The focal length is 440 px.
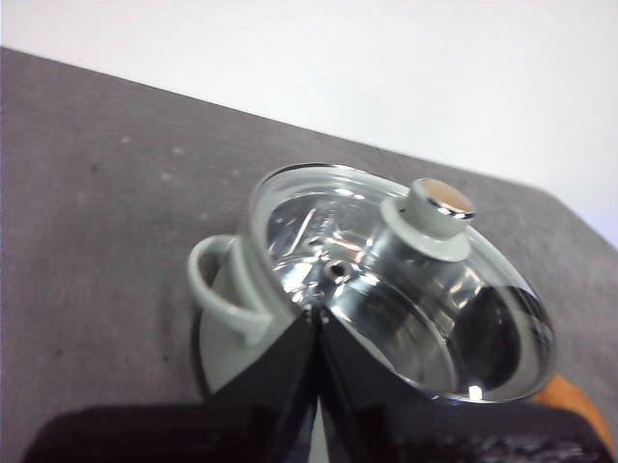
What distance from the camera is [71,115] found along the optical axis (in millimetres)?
559

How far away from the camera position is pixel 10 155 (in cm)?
45.5

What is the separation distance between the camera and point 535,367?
29.6cm

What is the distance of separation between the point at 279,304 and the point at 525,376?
16.9 cm

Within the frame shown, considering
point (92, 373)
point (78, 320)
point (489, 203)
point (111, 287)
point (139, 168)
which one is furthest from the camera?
point (489, 203)

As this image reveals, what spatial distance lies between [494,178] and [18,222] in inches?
37.99

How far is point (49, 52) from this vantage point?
64.5 cm

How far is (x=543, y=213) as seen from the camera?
38.75 inches

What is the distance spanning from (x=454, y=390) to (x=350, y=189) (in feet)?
0.637

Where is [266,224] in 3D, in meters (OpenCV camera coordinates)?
(-0.035, -0.006, 0.310)

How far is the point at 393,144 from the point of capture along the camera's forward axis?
0.916m

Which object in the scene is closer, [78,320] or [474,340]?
[78,320]

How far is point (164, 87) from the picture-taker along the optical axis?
2.360 feet

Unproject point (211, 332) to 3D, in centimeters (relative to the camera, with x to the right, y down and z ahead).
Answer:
(-7.2, 6.9, 30.4)

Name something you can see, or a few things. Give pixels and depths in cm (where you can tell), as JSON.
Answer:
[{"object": "potato", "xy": [579, 404]}, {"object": "lid", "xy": [407, 290], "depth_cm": 42.4}]

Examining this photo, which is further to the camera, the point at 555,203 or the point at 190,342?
the point at 555,203

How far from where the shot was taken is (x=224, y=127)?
69.8cm

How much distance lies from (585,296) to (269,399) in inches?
31.10
